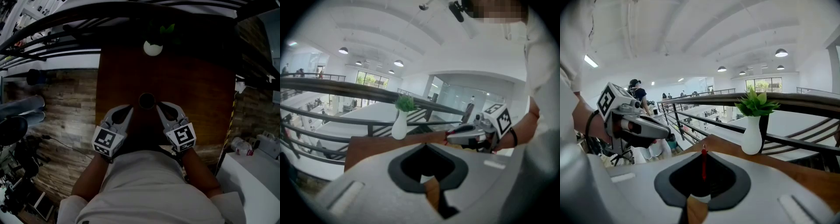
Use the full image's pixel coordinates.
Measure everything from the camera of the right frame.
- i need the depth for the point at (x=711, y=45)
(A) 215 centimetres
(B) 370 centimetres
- B
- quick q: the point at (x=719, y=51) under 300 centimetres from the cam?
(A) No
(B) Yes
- A
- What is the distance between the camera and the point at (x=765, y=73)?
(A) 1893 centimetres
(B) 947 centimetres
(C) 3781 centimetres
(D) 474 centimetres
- D
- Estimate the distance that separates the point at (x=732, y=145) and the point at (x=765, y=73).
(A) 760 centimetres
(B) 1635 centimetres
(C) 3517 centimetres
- A
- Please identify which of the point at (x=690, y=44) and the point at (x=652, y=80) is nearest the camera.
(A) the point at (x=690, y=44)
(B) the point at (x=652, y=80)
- A
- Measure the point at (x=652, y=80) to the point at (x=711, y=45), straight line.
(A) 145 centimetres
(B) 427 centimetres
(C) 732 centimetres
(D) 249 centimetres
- B
